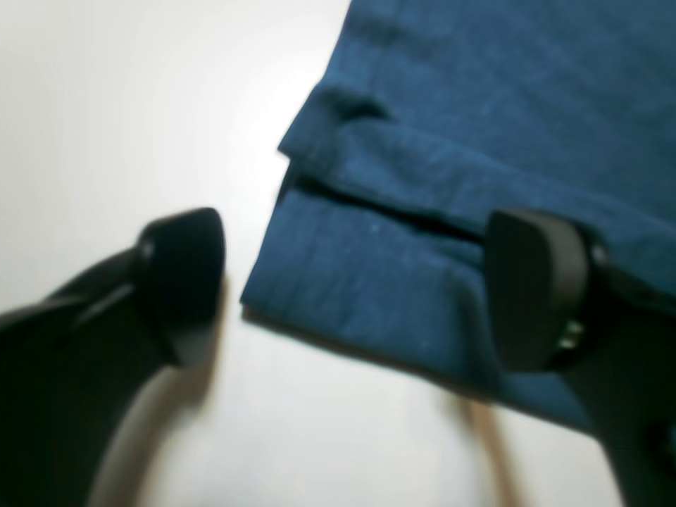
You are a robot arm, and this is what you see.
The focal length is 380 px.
Please tell me the depth of the point at 236,82 as seen from the camera.
about 146 mm
The point at 89,84 vs the point at 108,291, which is nearer the lens?
the point at 108,291
how far away is the point at 347,450 from the camera in this shot
about 122 mm
